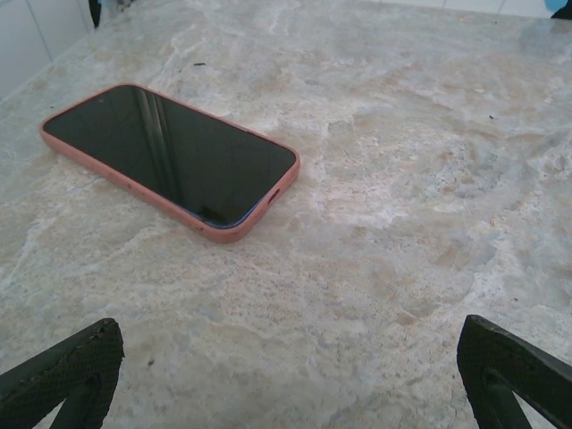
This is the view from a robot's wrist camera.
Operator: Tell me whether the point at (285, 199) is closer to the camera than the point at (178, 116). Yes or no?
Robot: Yes.
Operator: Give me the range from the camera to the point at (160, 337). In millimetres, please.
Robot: 138
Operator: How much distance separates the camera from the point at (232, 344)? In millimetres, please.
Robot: 137
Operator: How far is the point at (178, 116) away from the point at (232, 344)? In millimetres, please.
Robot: 149
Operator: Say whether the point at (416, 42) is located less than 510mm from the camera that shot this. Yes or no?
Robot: Yes.
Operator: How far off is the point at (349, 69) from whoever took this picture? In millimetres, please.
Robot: 303
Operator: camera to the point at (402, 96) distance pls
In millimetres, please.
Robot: 274
